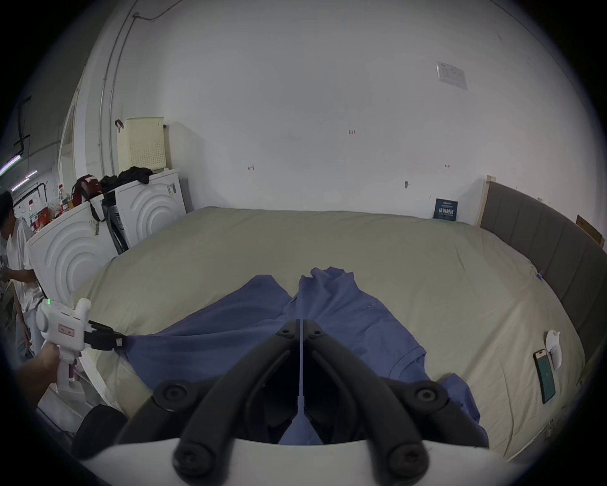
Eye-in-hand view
### Depth reading at point <456, 295>? Roughly is fine. Tell me briefly.
In this image, the depth of point <456, 295> is roughly 14 inches.

### How far does point <228, 147> lie from the point of view of this shot? Roughly is fine. Tell me briefly.
The depth of point <228, 147> is 41 inches.

### Determine the distance from point <216, 183> to point <228, 147>. Roughly is fine. Tell me briefly.
The direct distance between point <216, 183> and point <228, 147> works out to 12 inches.

### Depth estimate for point <433, 368>, please. Roughly is fine. Tell me briefly.
The estimated depth of point <433, 368> from the camera is 9 inches.

### What's the camera's distance to point <293, 98>? Roughly is fine. Tell me briefly.
From the lens, point <293, 98> is about 33 inches away.

### Point <317, 188> vs point <331, 394>, which is nearer the lens? Tell me briefly.
Between point <317, 188> and point <331, 394>, the one more in the foreground is point <331, 394>.

